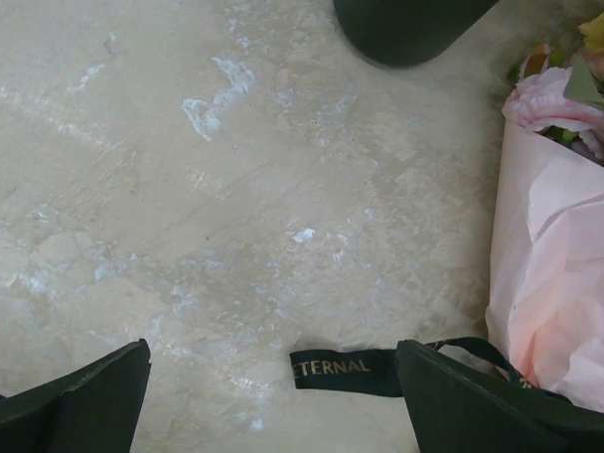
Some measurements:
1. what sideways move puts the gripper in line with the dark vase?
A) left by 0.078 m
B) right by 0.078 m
B
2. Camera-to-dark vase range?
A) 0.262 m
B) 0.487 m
A
